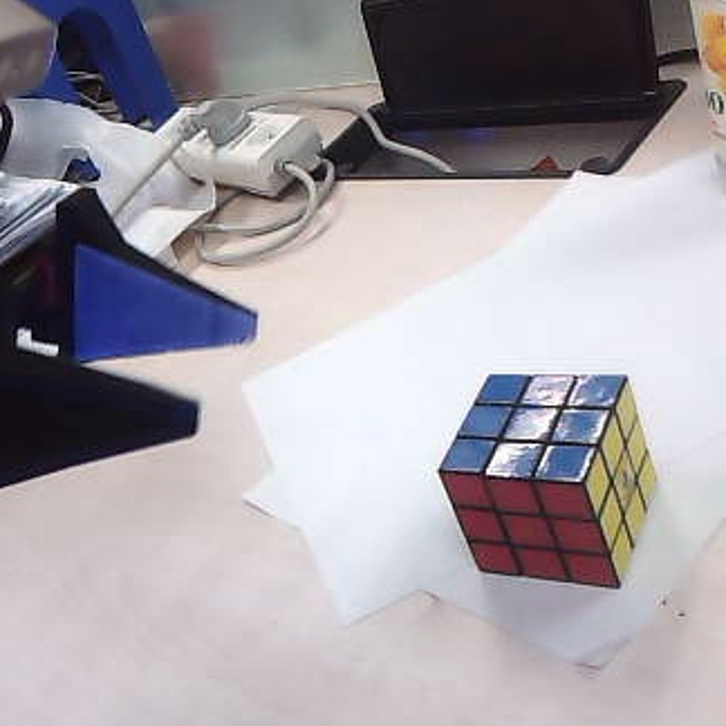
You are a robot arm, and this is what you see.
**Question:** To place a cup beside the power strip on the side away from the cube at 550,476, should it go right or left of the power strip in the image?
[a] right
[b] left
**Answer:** [b] left

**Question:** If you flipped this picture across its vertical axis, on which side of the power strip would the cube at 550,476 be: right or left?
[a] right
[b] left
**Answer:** [b] left

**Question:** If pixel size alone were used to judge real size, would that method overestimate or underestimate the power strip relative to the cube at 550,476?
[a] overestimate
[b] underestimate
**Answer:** [b] underestimate

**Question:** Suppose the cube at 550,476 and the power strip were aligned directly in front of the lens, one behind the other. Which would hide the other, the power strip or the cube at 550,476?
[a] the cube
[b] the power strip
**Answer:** [a] the cube

